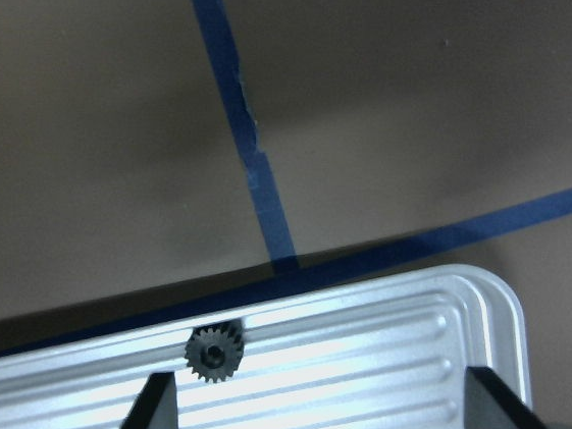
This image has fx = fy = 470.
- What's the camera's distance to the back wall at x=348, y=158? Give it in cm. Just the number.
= Not visible
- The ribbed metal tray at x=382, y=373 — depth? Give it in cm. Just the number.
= 19.7
